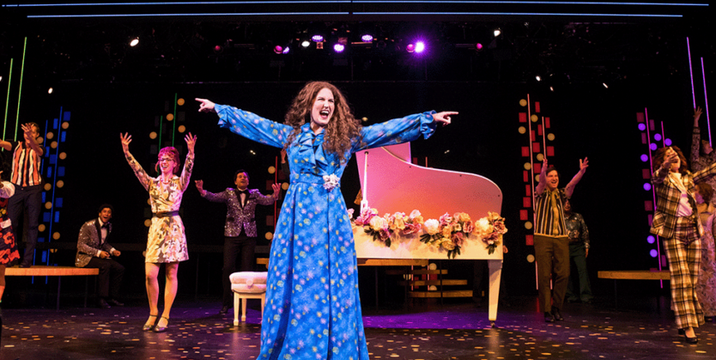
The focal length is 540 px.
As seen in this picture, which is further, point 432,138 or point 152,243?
point 432,138

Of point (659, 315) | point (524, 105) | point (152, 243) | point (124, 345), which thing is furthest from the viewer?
point (524, 105)

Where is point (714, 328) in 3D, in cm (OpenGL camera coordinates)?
(366, -153, -563)

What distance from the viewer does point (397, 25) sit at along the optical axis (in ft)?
28.3

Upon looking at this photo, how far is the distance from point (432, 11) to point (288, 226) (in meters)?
4.41

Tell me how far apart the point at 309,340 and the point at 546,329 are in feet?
11.9

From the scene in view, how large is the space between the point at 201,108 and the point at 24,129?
4965mm

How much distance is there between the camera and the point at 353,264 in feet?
9.46

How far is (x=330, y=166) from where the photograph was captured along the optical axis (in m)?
2.93

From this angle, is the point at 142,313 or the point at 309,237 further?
the point at 142,313

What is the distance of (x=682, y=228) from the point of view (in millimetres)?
4686

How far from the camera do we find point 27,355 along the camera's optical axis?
3.79 m

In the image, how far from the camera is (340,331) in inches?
108

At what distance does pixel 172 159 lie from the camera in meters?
5.30

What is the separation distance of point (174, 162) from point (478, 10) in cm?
393

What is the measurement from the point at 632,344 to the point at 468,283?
567 cm

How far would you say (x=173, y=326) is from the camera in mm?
5599

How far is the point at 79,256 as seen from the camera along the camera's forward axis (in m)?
7.82

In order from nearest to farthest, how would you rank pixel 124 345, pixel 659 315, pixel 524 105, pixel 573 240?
pixel 124 345 < pixel 659 315 < pixel 573 240 < pixel 524 105

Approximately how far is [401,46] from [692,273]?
5.87 m

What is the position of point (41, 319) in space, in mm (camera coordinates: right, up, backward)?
(-3618, -1591, -6060)

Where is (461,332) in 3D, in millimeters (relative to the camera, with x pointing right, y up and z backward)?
(1032, -1517, -5398)
